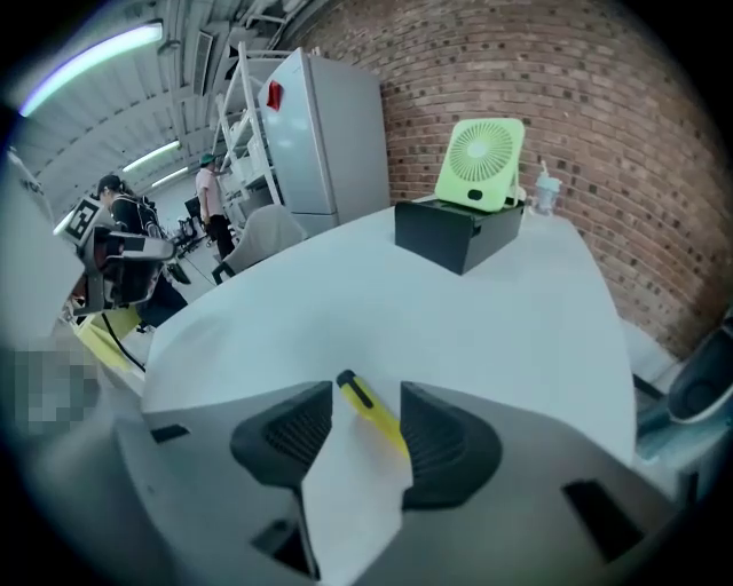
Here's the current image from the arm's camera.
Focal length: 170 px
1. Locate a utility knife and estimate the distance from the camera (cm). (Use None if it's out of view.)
385,429, 10 centimeters
